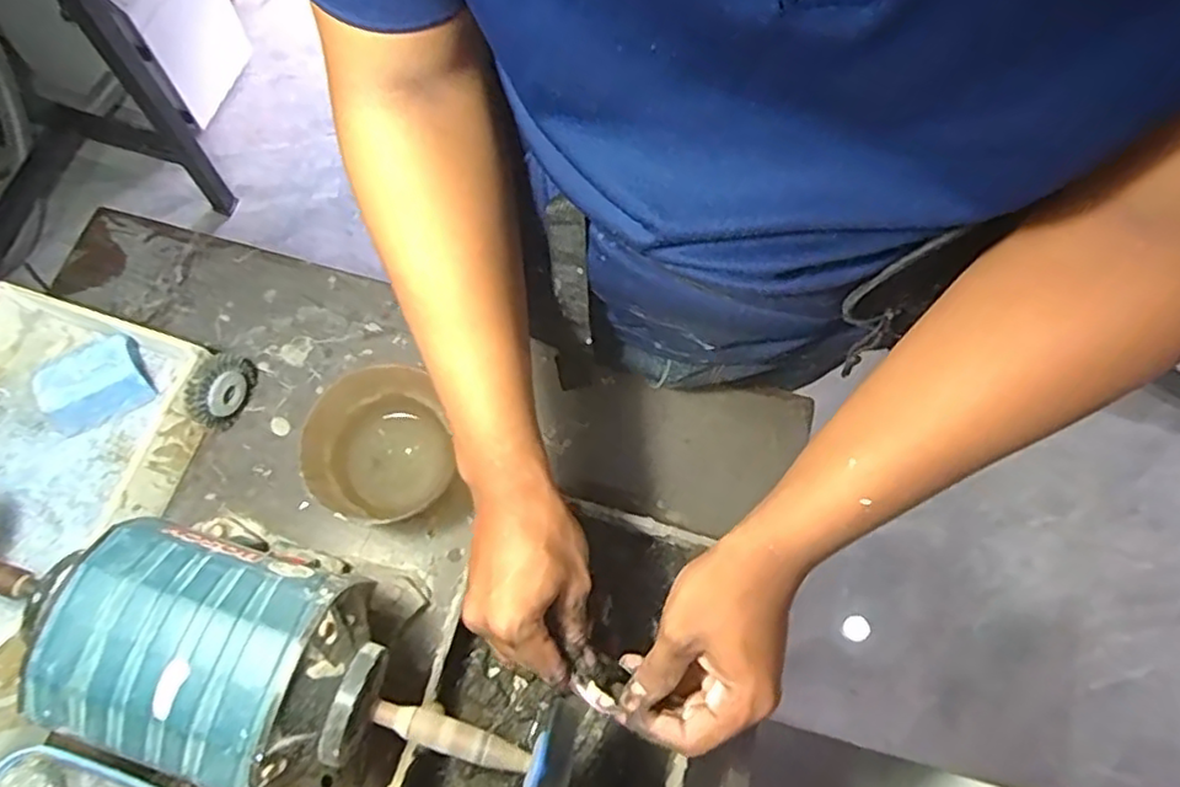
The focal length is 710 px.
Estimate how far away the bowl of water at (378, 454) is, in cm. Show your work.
Opposite edges: (378, 365), (378, 524)
True size ≈ 12.9 cm
Size in the image = 524 − 365 = 159 px
Depth = focal length × true size / size in the image = 710 × 12.9 / 159 = 57.6 cm
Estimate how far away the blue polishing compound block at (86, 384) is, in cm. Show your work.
Opposite edges: (38, 408), (143, 361)
True size ≈ 9.8 cm
Size in the image = √((143 − 38)² + (408 − 361)²) = 115 px
Depth = focal length × true size / size in the image = 710 × 9.8 / 115 = 60.5 cm
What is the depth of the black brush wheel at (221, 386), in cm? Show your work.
Opposite edges: (239, 355), (201, 424)
True size ≈ 6.7 cm
Size in the image = √((239 − 201)² + (424 − 355)²) = 79 px
Depth = focal length × true size / size in the image = 710 × 6.7 / 79 = 60.2 cm
